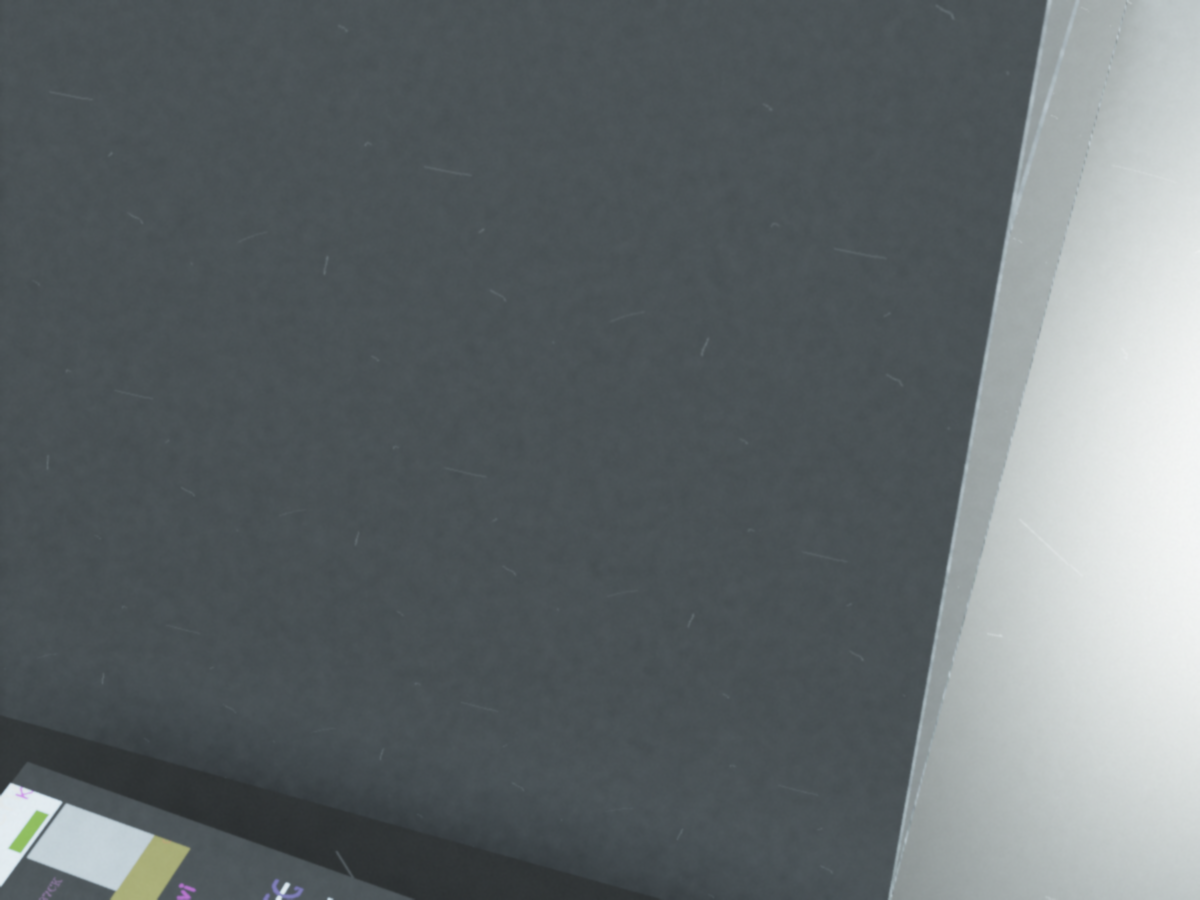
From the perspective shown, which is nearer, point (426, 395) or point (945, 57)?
point (945, 57)

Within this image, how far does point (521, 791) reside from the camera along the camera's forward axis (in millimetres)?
397

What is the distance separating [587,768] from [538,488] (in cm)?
7.2

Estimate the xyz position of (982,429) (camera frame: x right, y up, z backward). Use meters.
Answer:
(0.093, 0.005, -0.496)

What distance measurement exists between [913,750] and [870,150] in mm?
123

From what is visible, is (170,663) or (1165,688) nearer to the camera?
(170,663)

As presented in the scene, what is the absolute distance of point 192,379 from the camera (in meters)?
0.346

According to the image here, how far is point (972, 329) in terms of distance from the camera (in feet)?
0.940

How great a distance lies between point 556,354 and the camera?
0.315 metres

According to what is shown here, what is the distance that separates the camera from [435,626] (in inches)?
14.59

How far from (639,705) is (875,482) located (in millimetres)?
77

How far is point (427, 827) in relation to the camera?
416 mm

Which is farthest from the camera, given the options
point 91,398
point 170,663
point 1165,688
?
point 1165,688

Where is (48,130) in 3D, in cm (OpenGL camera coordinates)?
(-8.6, 5.0, -31.8)

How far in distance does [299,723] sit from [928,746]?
0.428 feet

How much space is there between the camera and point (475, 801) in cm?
40.4

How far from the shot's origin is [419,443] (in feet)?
1.112

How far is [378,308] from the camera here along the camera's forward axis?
321 mm

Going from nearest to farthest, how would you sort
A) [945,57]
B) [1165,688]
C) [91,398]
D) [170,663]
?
1. [945,57]
2. [91,398]
3. [170,663]
4. [1165,688]

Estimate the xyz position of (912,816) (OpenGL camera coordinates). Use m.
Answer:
(0.064, -0.075, -0.420)

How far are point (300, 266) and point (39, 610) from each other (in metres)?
0.125

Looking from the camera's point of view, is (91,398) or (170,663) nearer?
(91,398)

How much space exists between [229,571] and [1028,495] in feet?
0.670
